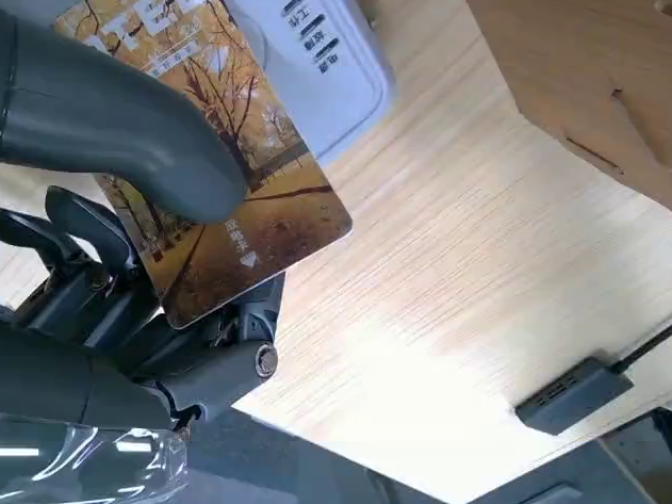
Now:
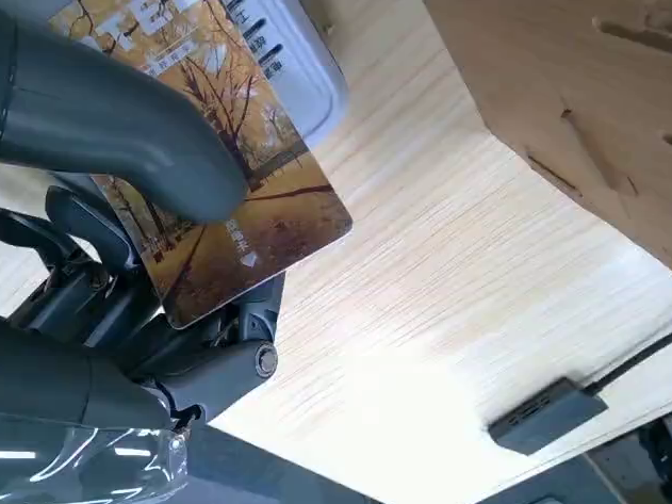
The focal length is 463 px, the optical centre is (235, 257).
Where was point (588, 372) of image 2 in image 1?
[614, 351]
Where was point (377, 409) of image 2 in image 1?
[408, 394]
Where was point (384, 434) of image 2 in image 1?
[414, 419]
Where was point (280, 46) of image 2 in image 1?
[336, 40]
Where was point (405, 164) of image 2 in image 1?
[441, 151]
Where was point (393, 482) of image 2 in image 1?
[421, 467]
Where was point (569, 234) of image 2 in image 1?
[596, 215]
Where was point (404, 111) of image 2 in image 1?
[441, 99]
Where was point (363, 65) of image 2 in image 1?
[403, 56]
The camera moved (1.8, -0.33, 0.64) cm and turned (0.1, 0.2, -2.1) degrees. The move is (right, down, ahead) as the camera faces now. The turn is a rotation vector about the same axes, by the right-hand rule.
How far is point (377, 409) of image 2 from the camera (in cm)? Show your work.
Match in image 1: (408, 394)
Lens distortion: small
Without the rotation = (408, 394) rotated by (-0.1, -0.2, 2.1) degrees = (401, 401)
Shift in x = 401 - 377 = 24 px
Pixels from centre = 401 - 235 = 166 px
Depth = (focal length * move right - pixels from centre * move ahead) / shift = (463 * 1.8 - 166 * 0.64) / 24 = (833.4 - 106.24) / 24 = 727.16 / 24 = 30.3 cm
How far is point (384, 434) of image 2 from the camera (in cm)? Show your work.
Match in image 1: (414, 419)
Lens distortion: small
Without the rotation = (414, 419) rotated by (-0.1, -0.2, 2.1) degrees = (406, 426)
Shift in x = 406 - 384 = 22 px
Pixels from centre = 406 - 235 = 171 px
Depth = (focal length * move right - pixels from centre * move ahead) / shift = (463 * 1.8 - 171 * 0.64) / 22 = (833.4 - 109.44) / 22 = 723.96 / 22 = 32.9 cm
